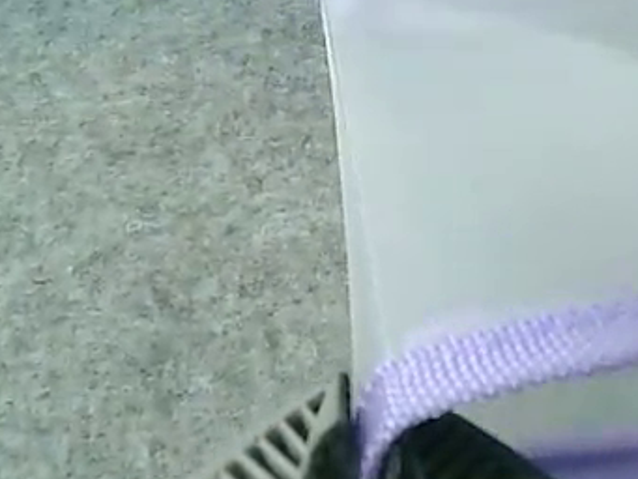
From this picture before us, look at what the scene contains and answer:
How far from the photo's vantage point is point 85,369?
24.9cm

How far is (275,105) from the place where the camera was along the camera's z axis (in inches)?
11.36

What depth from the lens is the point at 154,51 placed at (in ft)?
1.021

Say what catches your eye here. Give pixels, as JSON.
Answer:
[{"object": "pouch", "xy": [631, 173]}]

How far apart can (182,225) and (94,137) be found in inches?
2.01

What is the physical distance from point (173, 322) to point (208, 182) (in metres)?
0.050

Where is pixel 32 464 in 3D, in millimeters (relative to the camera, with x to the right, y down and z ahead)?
(-76, 61, 237)

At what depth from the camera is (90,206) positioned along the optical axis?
0.280 metres

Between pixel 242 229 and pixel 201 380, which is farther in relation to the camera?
pixel 242 229

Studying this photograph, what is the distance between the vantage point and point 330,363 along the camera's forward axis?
0.235 meters

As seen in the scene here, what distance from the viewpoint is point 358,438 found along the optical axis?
11.3 centimetres

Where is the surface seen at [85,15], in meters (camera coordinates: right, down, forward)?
(-0.085, -0.082, 0.328)

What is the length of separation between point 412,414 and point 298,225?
0.524 ft

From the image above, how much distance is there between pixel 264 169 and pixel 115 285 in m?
0.058

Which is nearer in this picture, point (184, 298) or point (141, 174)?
point (184, 298)

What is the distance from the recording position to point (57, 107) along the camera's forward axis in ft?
1.006

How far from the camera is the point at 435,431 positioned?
4.35 inches

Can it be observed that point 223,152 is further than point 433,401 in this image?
Yes
